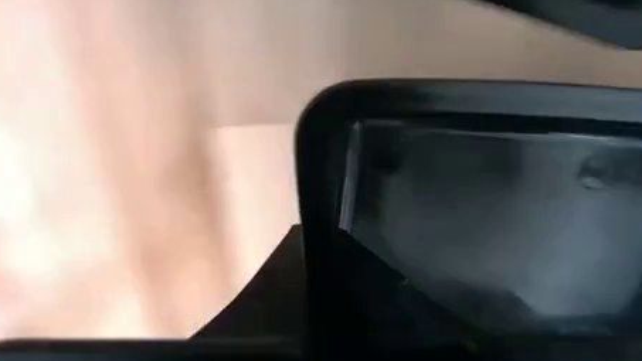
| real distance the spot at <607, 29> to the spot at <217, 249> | 0.131 m |
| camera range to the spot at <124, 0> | 0.131 m |
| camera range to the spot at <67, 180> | 0.164 m |
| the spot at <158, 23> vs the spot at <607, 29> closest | The spot at <607, 29> |
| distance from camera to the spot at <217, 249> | 0.165 m |
